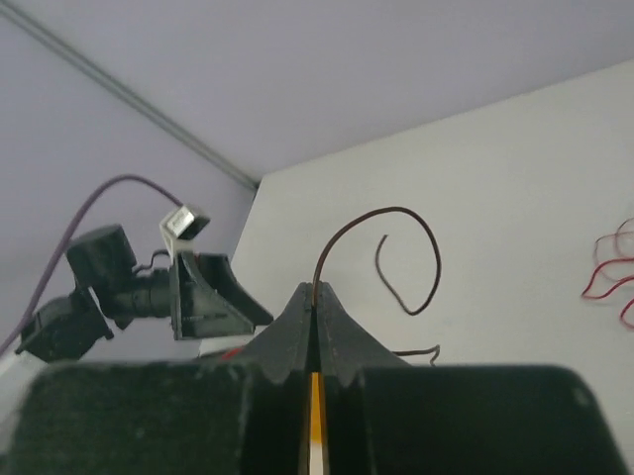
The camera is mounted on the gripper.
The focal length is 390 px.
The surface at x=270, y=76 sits 0.75 meters from the camera.
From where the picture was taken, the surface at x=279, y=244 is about 0.89 meters away.
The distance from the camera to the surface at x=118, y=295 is 0.46 meters.
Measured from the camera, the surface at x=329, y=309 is 0.11 meters away.
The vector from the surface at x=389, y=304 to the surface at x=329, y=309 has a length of 0.52 meters.
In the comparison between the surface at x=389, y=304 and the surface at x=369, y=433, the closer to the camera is the surface at x=369, y=433.
